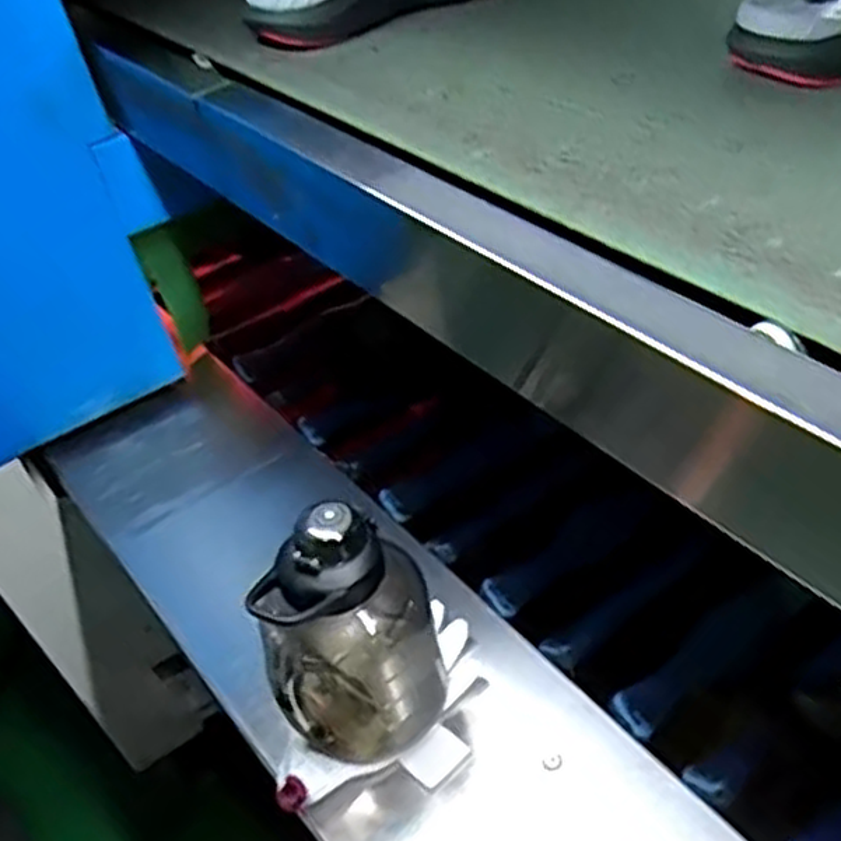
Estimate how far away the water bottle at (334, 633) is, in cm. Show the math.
Edges: (308, 507), (385, 762)
Real size ≈ 21.1 cm
Size in pixels = √((385 − 308)² + (762 − 507)²) = 266 px
Focal length ≈ 920 px
Distance from the camera = focal length × real size / size in pixels = 920 × 21.1 / 266 = 73.0 cm
